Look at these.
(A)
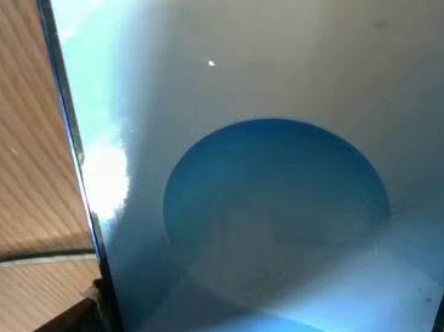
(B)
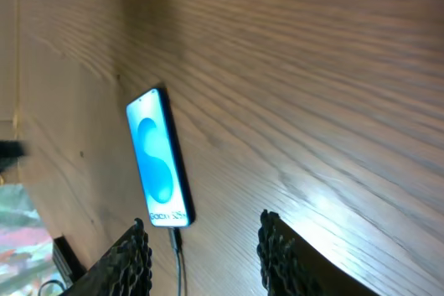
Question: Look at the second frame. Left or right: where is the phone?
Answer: left

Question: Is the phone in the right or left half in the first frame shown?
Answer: right

